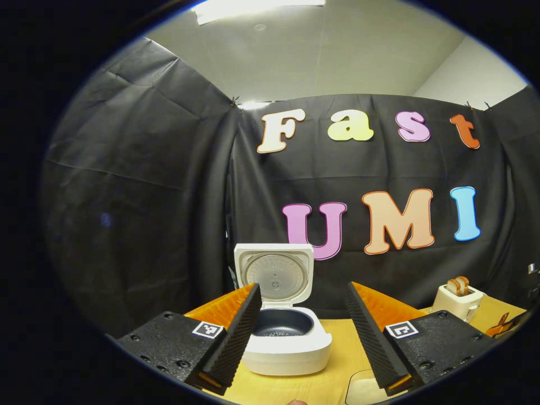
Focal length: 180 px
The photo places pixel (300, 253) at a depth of 48 cm.
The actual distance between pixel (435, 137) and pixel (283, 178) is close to 82 cm.
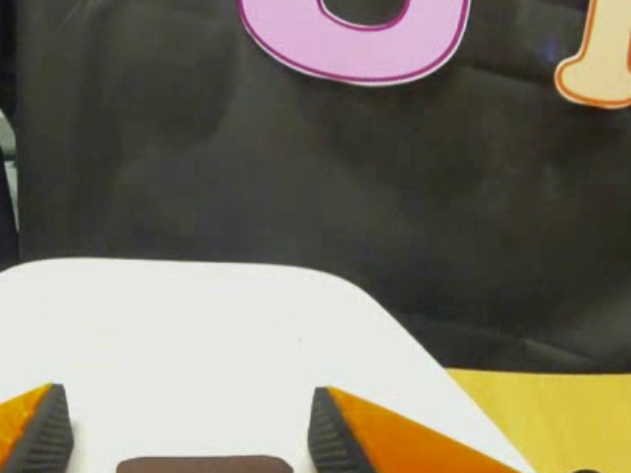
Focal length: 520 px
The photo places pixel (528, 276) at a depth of 62 cm.
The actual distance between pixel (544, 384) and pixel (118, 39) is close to 66 cm.
